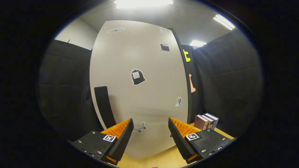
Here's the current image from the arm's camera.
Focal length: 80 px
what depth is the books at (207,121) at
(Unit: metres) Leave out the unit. 0.388
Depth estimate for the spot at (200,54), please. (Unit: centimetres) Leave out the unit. 95.0
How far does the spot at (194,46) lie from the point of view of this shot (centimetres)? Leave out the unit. 105.9
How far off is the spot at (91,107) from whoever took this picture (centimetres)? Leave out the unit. 76.2
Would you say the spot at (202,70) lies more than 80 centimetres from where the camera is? yes
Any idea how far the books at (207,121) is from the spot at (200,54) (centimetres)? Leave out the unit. 112.2
